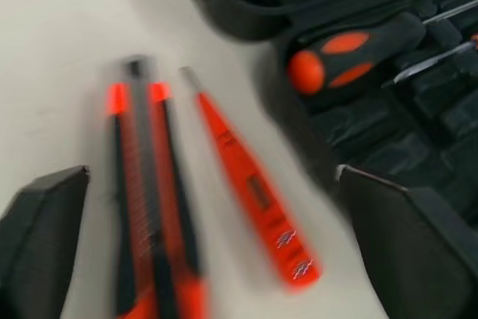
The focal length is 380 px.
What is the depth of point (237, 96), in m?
0.193
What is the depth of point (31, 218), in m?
0.070
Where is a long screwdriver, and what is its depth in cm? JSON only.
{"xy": [294, 262], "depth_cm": 16.0}
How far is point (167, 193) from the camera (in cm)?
15.6
